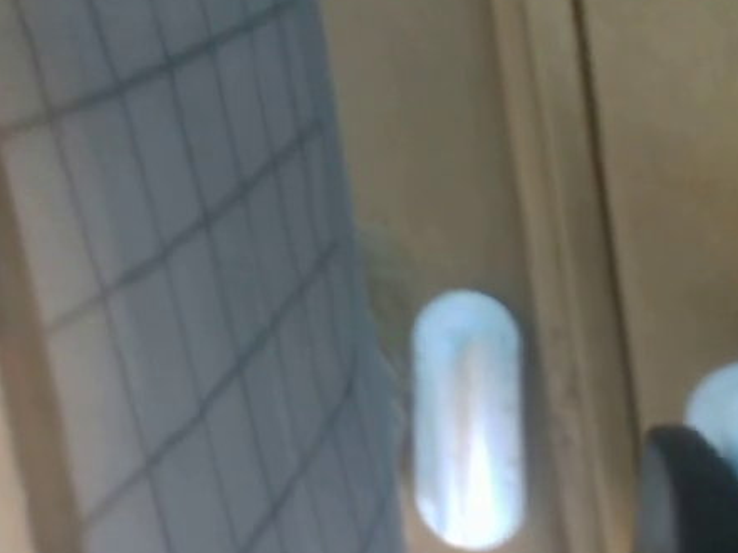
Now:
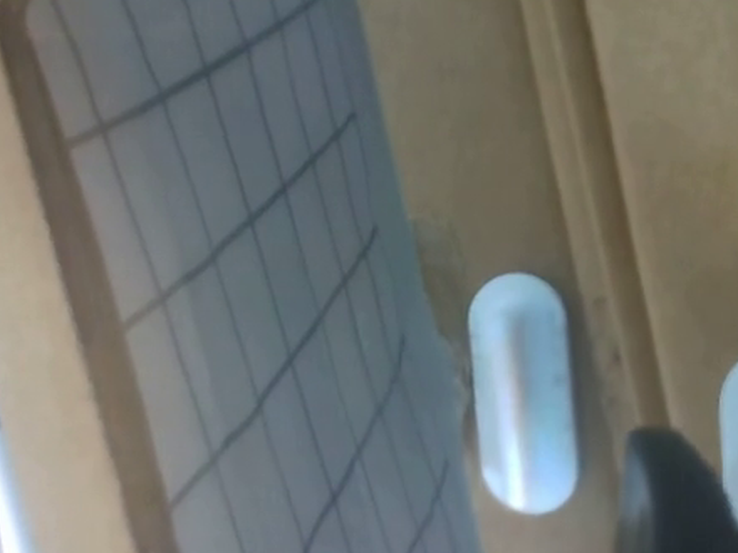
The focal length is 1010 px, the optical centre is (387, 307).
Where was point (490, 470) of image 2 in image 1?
[427, 500]
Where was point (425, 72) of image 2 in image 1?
[383, 72]
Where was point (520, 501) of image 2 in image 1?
[457, 535]
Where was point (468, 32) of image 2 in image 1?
[432, 32]
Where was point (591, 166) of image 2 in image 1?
[554, 183]
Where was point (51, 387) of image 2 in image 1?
out of view
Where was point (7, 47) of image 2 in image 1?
out of view
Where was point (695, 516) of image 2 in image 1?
on the gripper
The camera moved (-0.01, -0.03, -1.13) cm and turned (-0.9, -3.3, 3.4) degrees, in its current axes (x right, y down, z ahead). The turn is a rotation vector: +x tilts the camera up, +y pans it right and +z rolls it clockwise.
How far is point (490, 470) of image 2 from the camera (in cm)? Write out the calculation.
Match in image 1: (427, 500)
Lens distortion: small
Without the rotation = (427, 500) rotated by (0.9, 3.3, -3.4) degrees = (496, 480)
Parallax in y = 480 - 470 = 10 px
Pixels from centre = 480 - 307 = 173 px
Depth = (focal length × move down - pixels from centre × move ahead) / parallax = (1010 × (-0.03) - 173 × (-1.13)) / 10 = (-30.3 - (-195.49)) / 10 = 165.19 / 10 = 16.5 cm
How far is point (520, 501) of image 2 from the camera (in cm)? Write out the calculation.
Match in image 1: (457, 535)
Lens distortion: small
Without the rotation = (457, 535) rotated by (0.9, 3.3, -3.4) degrees = (528, 513)
Parallax in y = 513 - 501 = 12 px
Pixels from centre = 513 - 307 = 206 px
Depth = (focal length × move down - pixels from centre × move ahead) / parallax = (1010 × (-0.03) - 206 × (-1.13)) / 12 = (-30.3 - (-232.78)) / 12 = 202.48 / 12 = 16.9 cm
